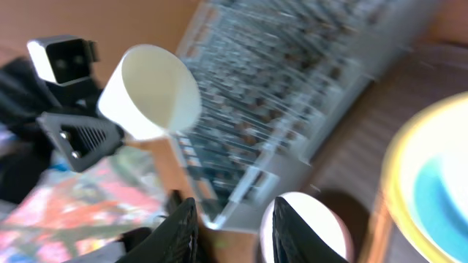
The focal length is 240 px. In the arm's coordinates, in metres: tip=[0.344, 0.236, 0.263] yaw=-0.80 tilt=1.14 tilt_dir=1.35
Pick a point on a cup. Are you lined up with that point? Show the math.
Cup: at (150, 92)
Going straight down, the gripper lands at: (421, 231)
Gap right in the image ≈ -0.087 m
Gap up in the image ≈ 0.098 m
Image right, in the arm's axes = (cos(yaw), sin(yaw)) = (cos(-0.80), sin(-0.80)) = (0.697, -0.717)
Image up, in the arm's axes = (-sin(yaw), cos(yaw)) = (0.717, 0.697)
Move = gap right × image right + gap up × image up = -0.087 × (0.697, -0.717) + 0.098 × (0.717, 0.697) = (0.010, 0.131) m
Goal = tip + move = (0.344, 0.236) + (0.010, 0.131) = (0.354, 0.367) m
Distance to move = √(0.010² + 0.131²) = 0.131 m
Lined up (within 0.02 m)? 0.131 ≥ 0.02, so no
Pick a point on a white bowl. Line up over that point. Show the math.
White bowl: at (322, 223)
Going straight down, the gripper lands at: (421, 231)
Gap right in the image ≈ -0.087 m
Gap up in the image ≈ 0.011 m
Image right, in the arm's axes = (cos(yaw), sin(yaw)) = (cos(-0.80), sin(-0.80)) = (0.697, -0.717)
Image up, in the arm's axes = (-sin(yaw), cos(yaw)) = (0.717, 0.697)
Move = gap right × image right + gap up × image up = -0.087 × (0.697, -0.717) + 0.011 × (0.717, 0.697) = (-0.053, 0.070) m
Goal = tip + move = (0.344, 0.236) + (-0.053, 0.070) = (0.291, 0.306) m
Distance to move = √((-0.053)² + 0.070²) = 0.088 m
Lined up already (within 0.02 m)? 0.088 ≥ 0.02, so no
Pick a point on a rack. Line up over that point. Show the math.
Rack: at (293, 87)
Going straight down, the gripper lands at: (421, 231)
Gap right in the image ≈ -0.127 m
Gap up in the image ≈ 0.245 m
Image right, in the arm's axes = (cos(yaw), sin(yaw)) = (cos(-0.80), sin(-0.80)) = (0.697, -0.717)
Image up, in the arm's axes = (-sin(yaw), cos(yaw)) = (0.717, 0.697)
Move = gap right × image right + gap up × image up = -0.127 × (0.697, -0.717) + 0.245 × (0.717, 0.697) = (0.087, 0.262) m
Goal = tip + move = (0.344, 0.236) + (0.087, 0.262) = (0.431, 0.498) m
Distance to move = √(0.087² + 0.262²) = 0.276 m
Lined up already (within 0.02 m)? 0.276 ≥ 0.02, so no
